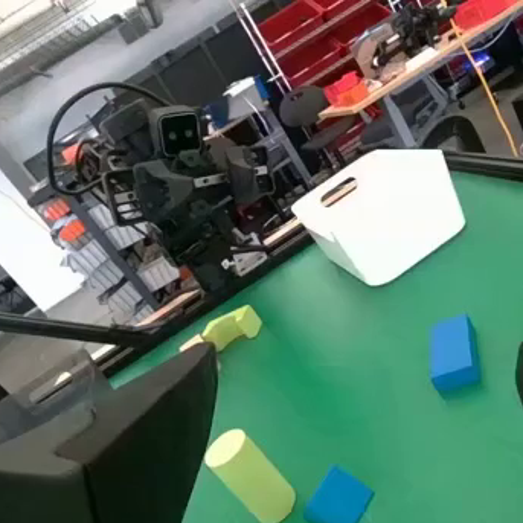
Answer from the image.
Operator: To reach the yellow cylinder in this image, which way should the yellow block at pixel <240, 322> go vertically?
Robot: down
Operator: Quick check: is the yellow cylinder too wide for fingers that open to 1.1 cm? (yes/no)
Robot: yes
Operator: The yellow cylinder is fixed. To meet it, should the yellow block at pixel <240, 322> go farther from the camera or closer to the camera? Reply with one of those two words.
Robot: closer
